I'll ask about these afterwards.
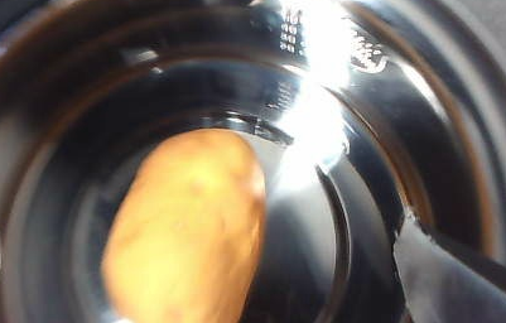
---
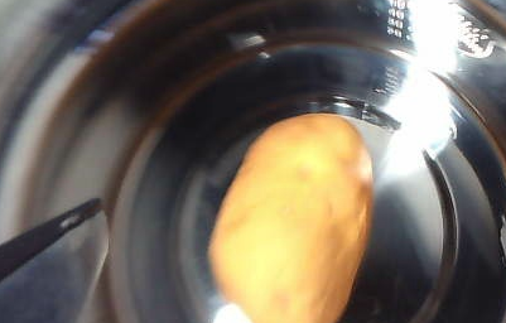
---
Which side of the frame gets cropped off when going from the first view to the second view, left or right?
right
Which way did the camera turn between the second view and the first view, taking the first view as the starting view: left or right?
left
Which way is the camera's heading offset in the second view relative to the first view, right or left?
left
